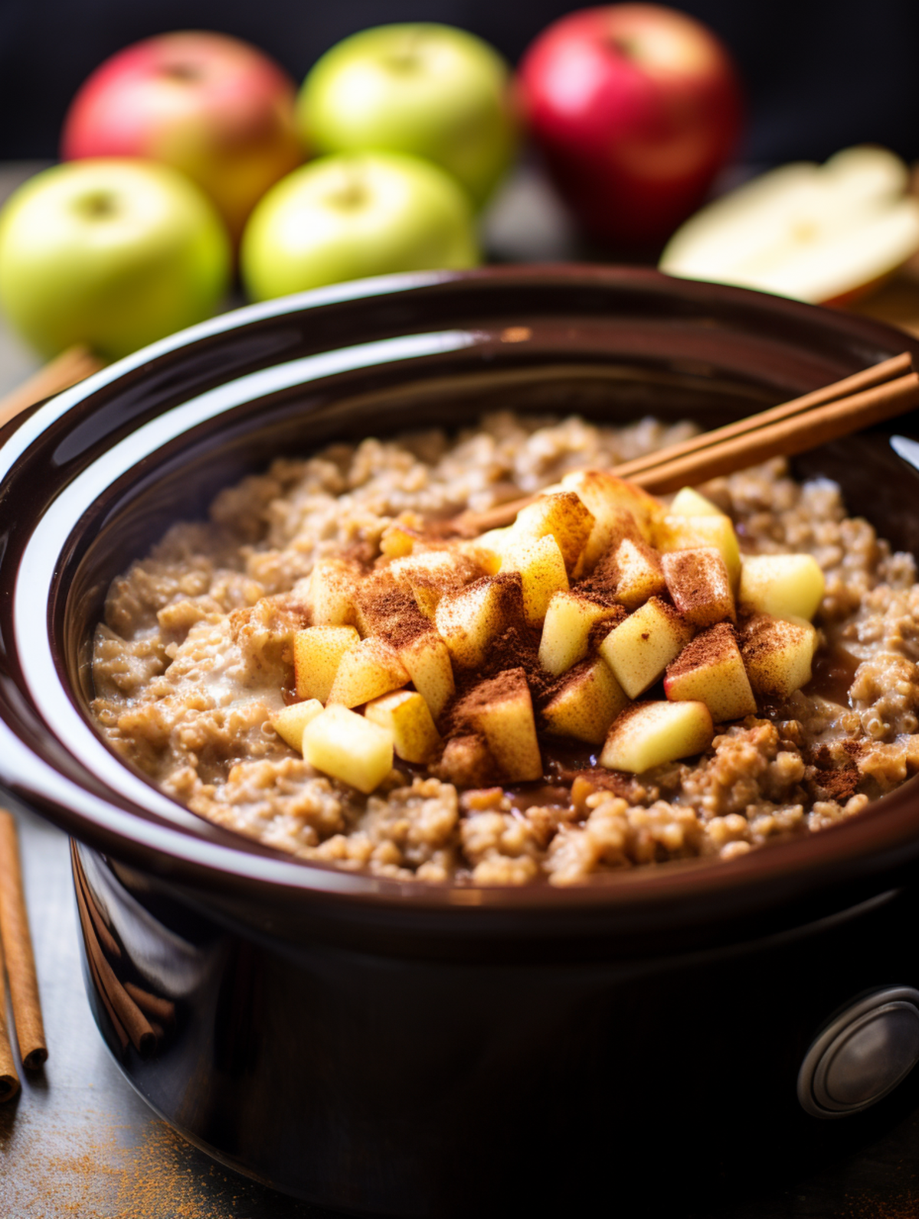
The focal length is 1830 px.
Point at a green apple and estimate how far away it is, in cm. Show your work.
Location: (357, 223)
Edges: (242, 245), (469, 203)
Size in pixels = √((469 - 242)² + (245 - 203)²) = 231 px
True size ≈ 6.8 cm
Distance from the camera = focal length · true size / size in pixels = 1830 · 6.8 / 231 = 53.9 cm
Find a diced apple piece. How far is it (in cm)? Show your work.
Location: (657, 735)
Edges: (600, 754), (711, 718)
Size in pixels = √((711 - 600)² + (754 - 718)²) = 117 px
True size ≈ 2.3 cm
Distance from the camera = focal length · true size / size in pixels = 1830 · 2.3 / 117 = 36.0 cm
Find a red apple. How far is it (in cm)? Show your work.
Location: (193, 115)
Edges: (80, 90), (300, 144)
Size in pixels = √((300 - 80)² + (144 - 90)²) = 227 px
True size ≈ 7.2 cm
Distance from the camera = focal length · true size / size in pixels = 1830 · 7.2 / 227 = 58.0 cm
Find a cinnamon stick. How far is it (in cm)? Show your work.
Location: (777, 412)
Edges: (616, 473), (912, 361)
Size in pixels = √((912 - 616)² + (473 - 361)²) = 316 px
True size ≈ 7.1 cm
Distance from the camera = focal length · true size / size in pixels = 1830 · 7.1 / 316 = 41.1 cm
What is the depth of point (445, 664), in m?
0.367
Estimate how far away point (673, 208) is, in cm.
60.3
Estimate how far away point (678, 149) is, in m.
0.588
